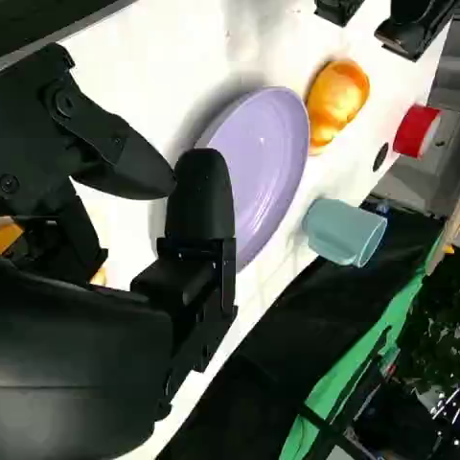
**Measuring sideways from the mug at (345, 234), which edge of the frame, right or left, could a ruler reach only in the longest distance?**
left

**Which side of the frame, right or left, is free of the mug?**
left

